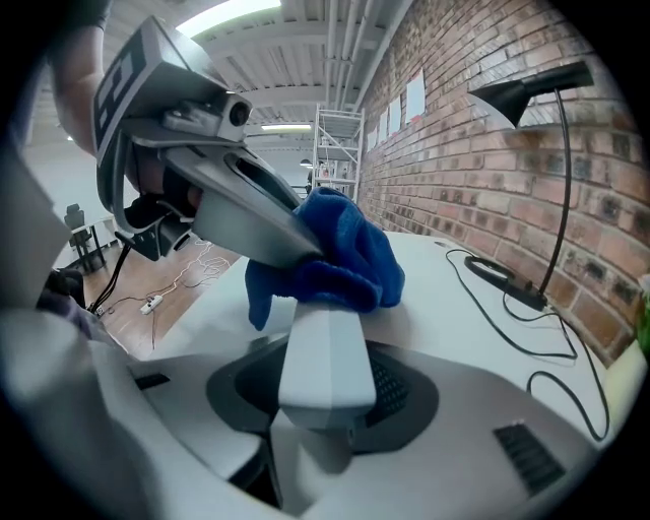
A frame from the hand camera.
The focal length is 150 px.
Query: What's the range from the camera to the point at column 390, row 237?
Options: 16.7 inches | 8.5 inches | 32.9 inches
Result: 16.7 inches
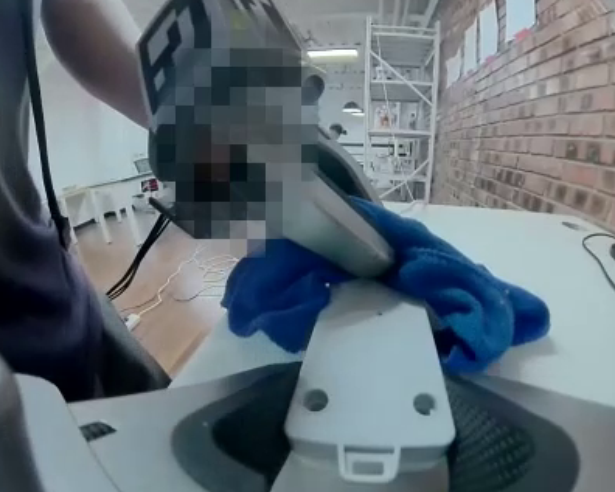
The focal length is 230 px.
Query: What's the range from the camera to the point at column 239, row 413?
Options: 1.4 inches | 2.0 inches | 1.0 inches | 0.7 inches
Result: 2.0 inches
